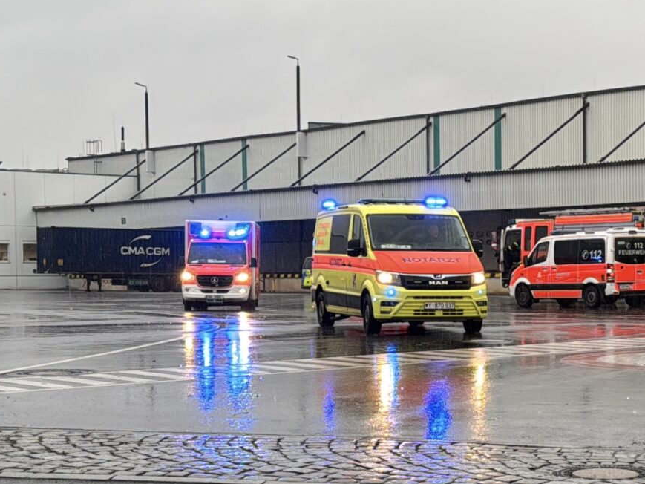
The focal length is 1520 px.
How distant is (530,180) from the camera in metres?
59.9

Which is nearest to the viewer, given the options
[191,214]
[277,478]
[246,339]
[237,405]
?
[277,478]

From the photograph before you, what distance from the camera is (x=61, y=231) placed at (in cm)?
8018

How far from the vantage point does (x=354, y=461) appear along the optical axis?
10.8 metres

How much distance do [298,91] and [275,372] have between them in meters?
54.3

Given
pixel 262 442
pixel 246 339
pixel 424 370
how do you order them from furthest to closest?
pixel 246 339, pixel 424 370, pixel 262 442

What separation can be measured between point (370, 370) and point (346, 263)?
883 centimetres

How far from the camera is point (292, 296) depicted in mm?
59730

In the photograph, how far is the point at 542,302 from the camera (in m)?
45.0

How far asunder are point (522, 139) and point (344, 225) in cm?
3655

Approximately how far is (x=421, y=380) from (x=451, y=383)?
22.1 inches

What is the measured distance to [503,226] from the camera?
6403cm

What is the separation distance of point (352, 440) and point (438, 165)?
55.8 metres

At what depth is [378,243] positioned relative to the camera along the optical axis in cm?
2655

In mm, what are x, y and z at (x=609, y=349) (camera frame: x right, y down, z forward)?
(4207, 1570, 22029)

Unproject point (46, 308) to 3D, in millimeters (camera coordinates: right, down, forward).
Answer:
(-7978, 1973, 45581)

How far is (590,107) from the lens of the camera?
2391 inches

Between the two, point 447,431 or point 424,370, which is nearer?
point 447,431

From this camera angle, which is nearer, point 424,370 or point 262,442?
point 262,442

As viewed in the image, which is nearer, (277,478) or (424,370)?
(277,478)

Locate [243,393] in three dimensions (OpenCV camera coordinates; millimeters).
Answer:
(-847, 1627, 16480)

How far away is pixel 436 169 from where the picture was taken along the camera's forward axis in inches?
2657

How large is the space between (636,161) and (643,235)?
16.8 m
